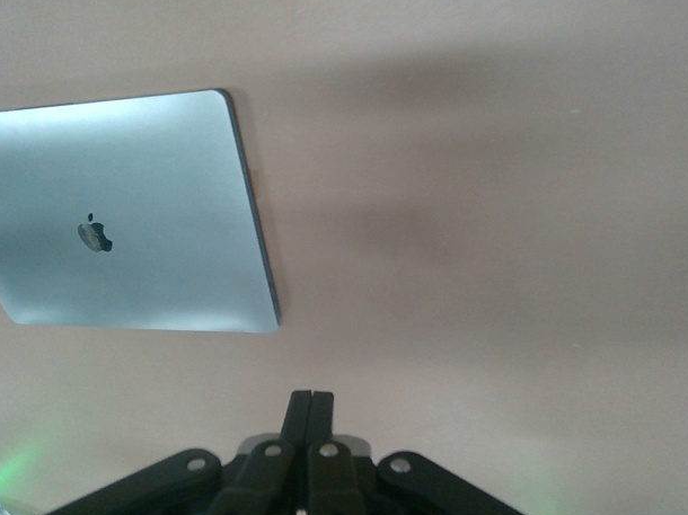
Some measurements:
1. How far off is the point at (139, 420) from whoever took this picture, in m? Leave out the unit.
0.523
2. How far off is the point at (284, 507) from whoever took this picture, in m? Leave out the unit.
0.108
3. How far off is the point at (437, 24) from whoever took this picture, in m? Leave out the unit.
0.266
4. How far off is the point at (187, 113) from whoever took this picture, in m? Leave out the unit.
0.315
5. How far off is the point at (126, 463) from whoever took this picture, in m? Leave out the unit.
0.576
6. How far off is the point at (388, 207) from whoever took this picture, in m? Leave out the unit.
0.330
